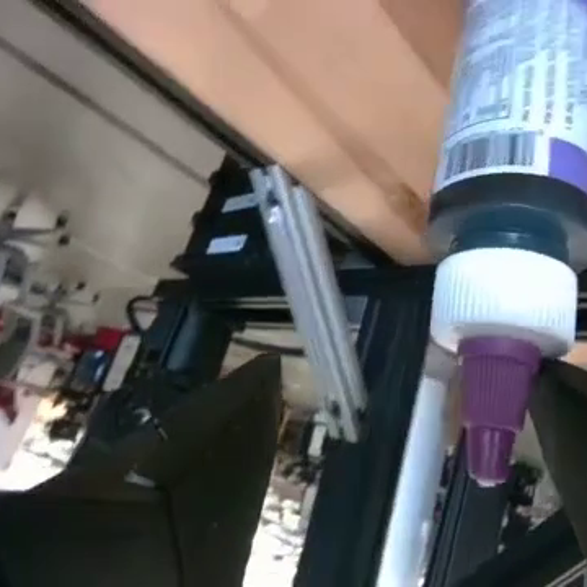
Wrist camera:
The white label near <529, 67> or the labelled bottle near <514, 201>: which one is nearer the fingertips?
The labelled bottle.
